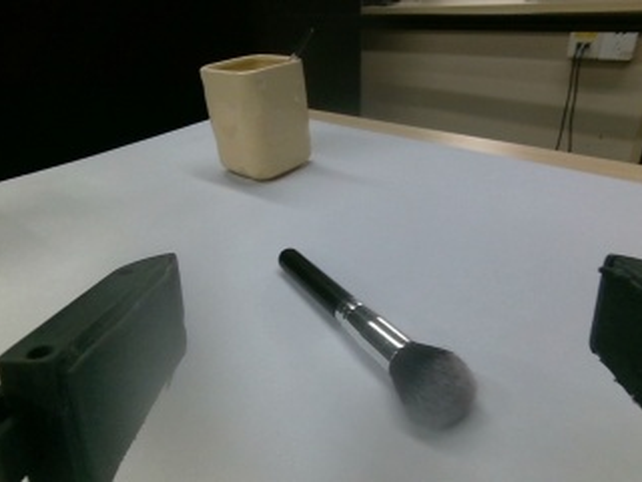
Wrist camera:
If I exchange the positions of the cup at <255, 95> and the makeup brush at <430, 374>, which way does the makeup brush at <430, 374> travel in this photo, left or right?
left
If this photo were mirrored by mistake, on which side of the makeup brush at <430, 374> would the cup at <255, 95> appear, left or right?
right
